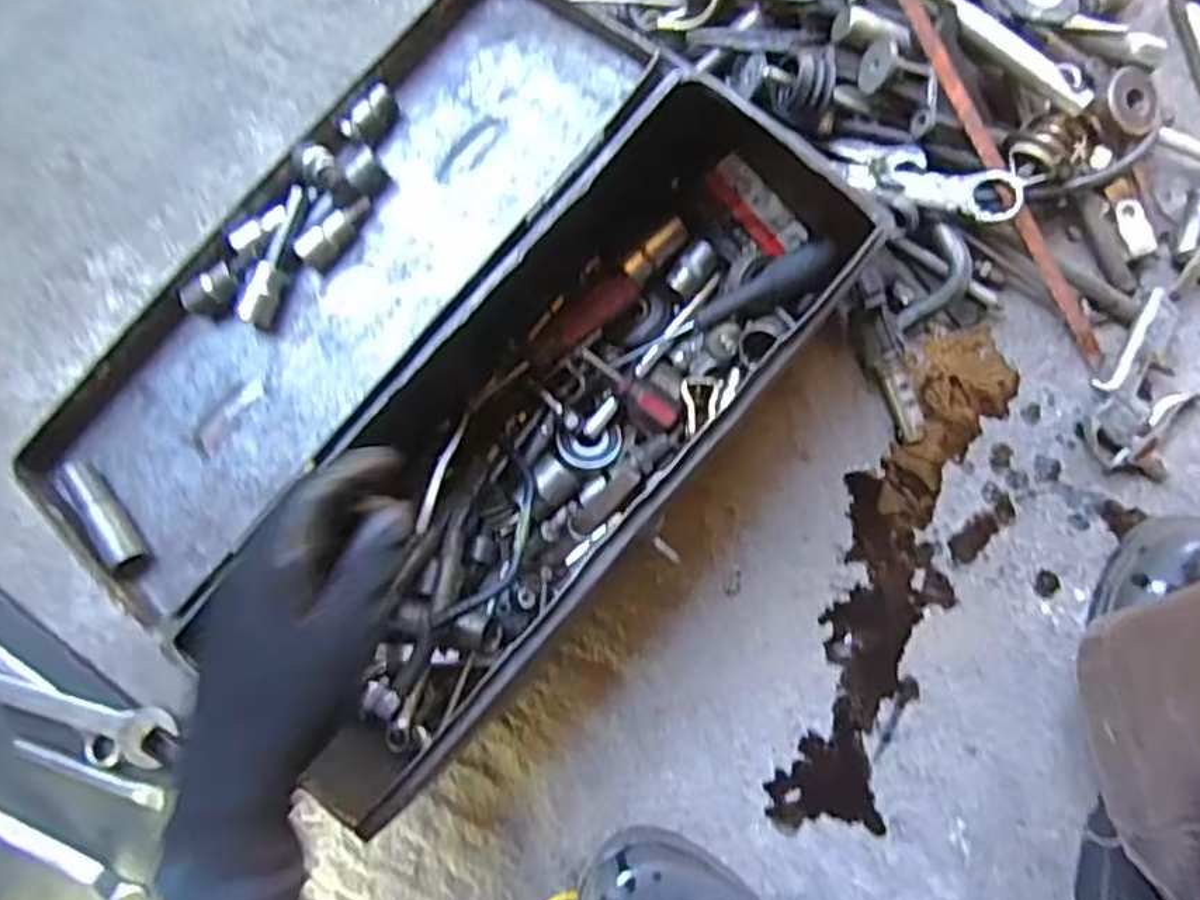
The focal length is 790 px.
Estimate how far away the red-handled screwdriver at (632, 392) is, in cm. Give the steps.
Edges: (579, 353), (680, 420)
Physical size across the view ≈ 8.3 cm
Apparent size = √((680 - 579)² + (420 - 353)²) = 121 px
Depth = focal length × physical size / apparent size = 790 × 8.3 / 121 = 54.2 cm
